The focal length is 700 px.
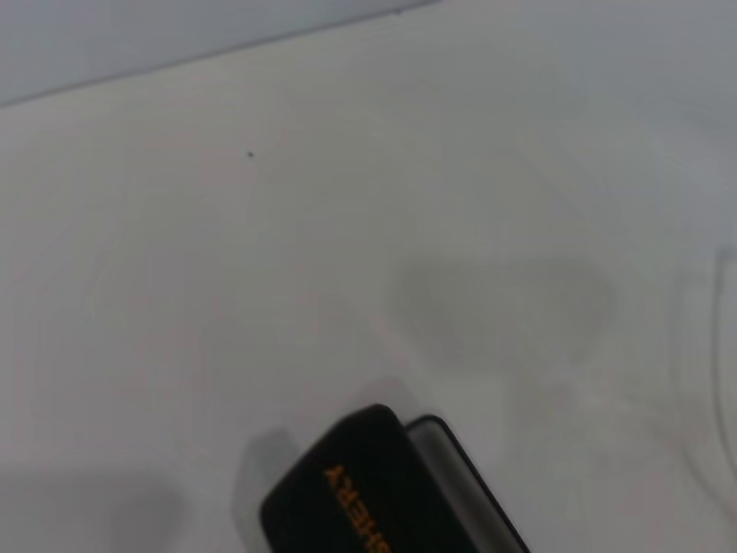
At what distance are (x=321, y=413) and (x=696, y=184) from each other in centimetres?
25.1

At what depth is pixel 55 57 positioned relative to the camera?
33.8 centimetres

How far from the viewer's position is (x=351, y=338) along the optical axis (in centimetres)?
30.7

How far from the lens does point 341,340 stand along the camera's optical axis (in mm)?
305

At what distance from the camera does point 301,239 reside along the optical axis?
1.083 ft

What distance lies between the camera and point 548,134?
39.3cm

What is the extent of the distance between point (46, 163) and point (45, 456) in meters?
0.141

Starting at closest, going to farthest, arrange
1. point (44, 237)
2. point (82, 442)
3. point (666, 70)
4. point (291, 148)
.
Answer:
point (82, 442)
point (44, 237)
point (291, 148)
point (666, 70)

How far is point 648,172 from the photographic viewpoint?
0.390 metres

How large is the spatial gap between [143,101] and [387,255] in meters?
0.148

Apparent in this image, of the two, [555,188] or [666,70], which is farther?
[666,70]

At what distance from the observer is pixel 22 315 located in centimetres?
28.9

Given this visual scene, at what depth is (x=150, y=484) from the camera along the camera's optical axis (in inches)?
10.30

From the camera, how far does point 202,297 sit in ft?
1.003

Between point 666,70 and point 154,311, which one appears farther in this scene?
point 666,70

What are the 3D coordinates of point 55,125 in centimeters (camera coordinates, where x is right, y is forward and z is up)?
(-14.7, 34.2, 7.5)

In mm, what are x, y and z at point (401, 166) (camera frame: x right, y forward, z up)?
(21, 364, 59)

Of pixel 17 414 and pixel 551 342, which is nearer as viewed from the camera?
pixel 17 414

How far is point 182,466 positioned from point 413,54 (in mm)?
266

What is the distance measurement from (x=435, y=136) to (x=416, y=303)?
0.350ft

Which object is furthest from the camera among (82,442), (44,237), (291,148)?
(291,148)

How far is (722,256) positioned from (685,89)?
0.124 m

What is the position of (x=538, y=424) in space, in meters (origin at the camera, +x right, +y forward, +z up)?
(0.075, 0.299, -0.061)
